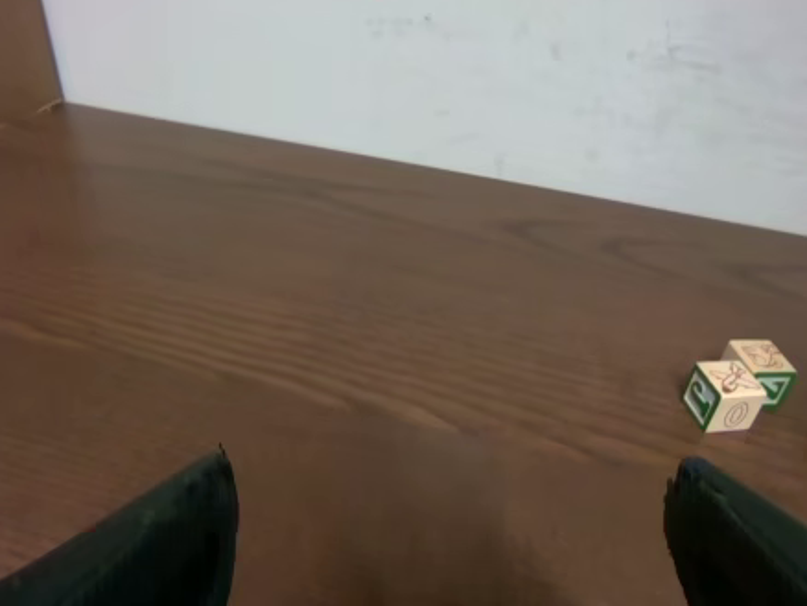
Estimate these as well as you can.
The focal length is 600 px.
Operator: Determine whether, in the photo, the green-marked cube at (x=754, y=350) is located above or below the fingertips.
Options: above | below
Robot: above
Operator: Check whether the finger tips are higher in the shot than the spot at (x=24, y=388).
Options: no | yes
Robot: no
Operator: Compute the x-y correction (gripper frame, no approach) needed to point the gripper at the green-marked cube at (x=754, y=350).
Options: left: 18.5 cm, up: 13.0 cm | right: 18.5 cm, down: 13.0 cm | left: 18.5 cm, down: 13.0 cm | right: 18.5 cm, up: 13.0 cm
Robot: right: 18.5 cm, down: 13.0 cm
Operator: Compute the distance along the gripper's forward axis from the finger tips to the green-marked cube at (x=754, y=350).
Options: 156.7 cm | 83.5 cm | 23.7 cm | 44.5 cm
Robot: 23.7 cm
